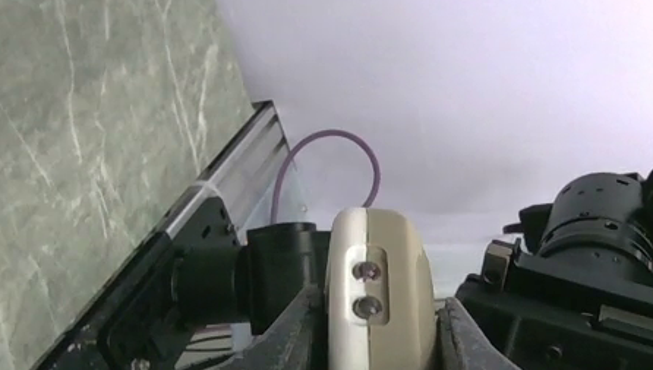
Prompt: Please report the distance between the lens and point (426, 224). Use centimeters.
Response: It's about 78.8 cm away.

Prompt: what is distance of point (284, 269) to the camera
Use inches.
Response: Estimated at 17.9 in.

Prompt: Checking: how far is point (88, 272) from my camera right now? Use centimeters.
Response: That's 44.8 cm.

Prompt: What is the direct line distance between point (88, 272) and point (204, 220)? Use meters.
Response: Around 0.142 m.

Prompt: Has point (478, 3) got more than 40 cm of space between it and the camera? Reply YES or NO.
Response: YES.

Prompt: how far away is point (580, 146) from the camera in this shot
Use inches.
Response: 27.5 in, roughly.

